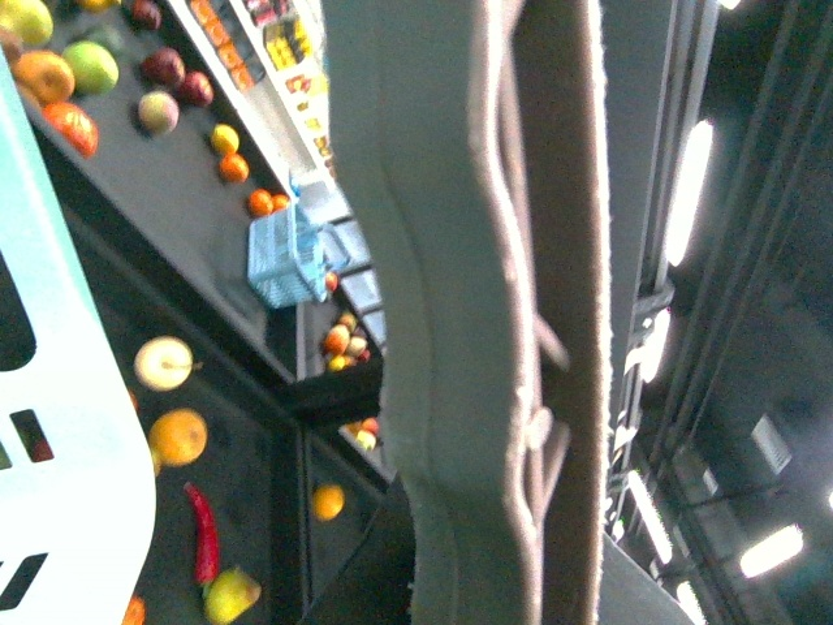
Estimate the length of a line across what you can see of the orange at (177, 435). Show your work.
True size ≈ 8.2 cm
Opposite edges: (170, 412), (187, 464)
Apparent size = √((187 - 170)² + (464 - 412)²) = 55 px
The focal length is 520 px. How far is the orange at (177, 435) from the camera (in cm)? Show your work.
Distance from the camera = focal length · true size / apparent size = 520 · 8.2 / 55 = 77.5 cm
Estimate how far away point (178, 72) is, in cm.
114.9
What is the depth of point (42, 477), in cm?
21.2
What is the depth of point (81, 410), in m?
0.21
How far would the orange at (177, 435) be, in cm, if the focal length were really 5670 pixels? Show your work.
Distance from the camera = focal length · true size / apparent size = 5670 · 8.2 / 55 = 845.3 cm
